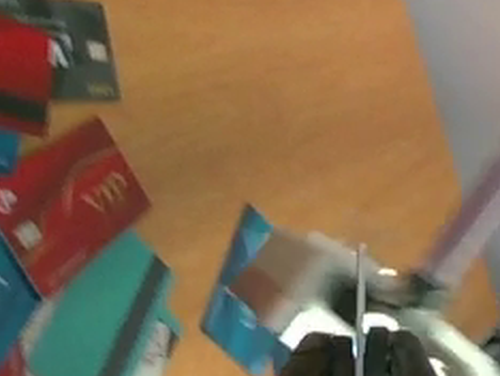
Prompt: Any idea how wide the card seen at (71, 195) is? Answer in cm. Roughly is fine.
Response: 5 centimetres

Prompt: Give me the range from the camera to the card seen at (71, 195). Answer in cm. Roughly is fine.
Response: 38 centimetres

